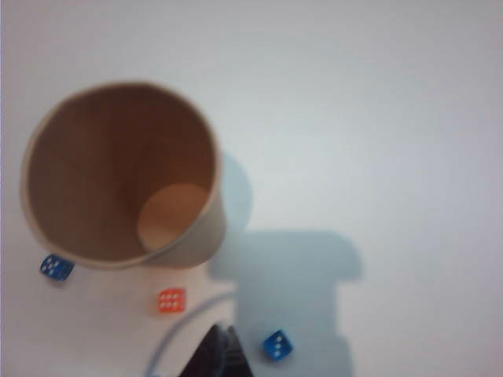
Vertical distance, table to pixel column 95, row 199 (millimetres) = 50
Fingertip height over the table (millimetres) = 106
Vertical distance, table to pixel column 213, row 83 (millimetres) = 0
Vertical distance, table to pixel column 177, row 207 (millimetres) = 0
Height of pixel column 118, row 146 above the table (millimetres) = 56
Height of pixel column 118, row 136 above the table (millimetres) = 62
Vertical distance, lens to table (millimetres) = 208
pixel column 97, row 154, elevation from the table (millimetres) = 62
